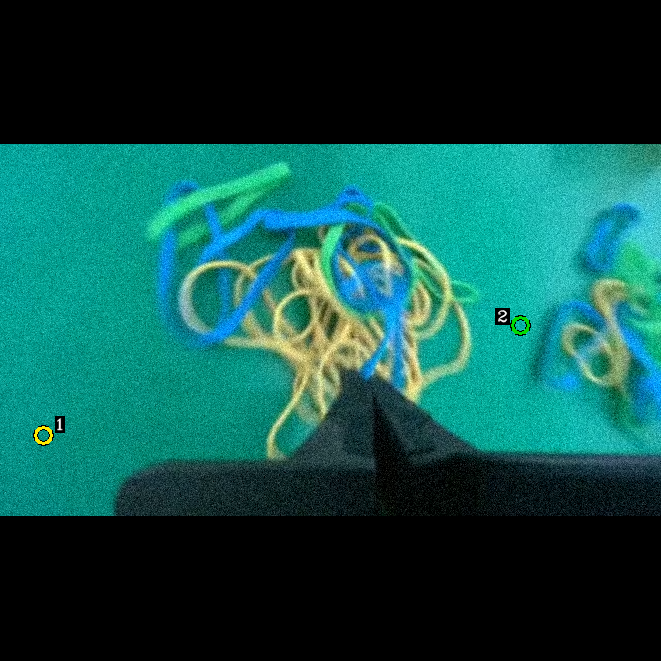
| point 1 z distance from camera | 12.9 cm |
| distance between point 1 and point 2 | 25.0 cm |
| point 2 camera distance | 21.4 cm |
